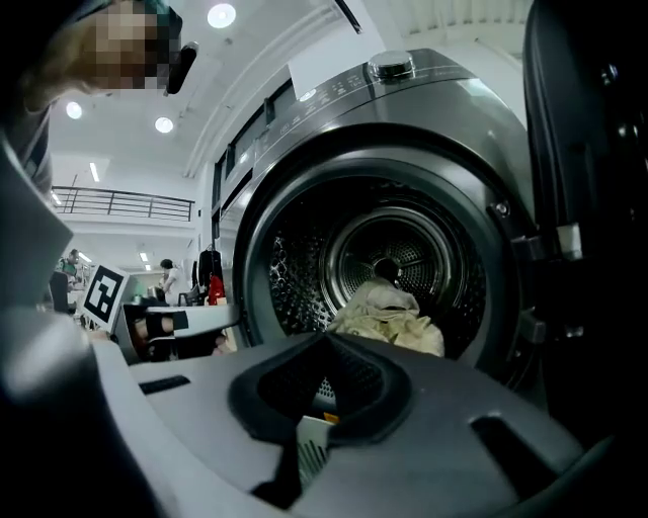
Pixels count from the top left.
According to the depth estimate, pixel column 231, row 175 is 1 foot from the camera.
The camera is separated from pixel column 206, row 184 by 11 feet.
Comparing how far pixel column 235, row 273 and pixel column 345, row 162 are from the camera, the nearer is pixel column 345, row 162.
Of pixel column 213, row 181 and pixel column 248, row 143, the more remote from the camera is pixel column 213, row 181.
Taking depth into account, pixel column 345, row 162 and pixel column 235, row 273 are 1 foot apart.
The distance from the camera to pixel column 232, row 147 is 11 feet.
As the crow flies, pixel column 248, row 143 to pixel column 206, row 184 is 6 feet.
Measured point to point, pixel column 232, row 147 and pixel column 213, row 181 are 4 feet apart.
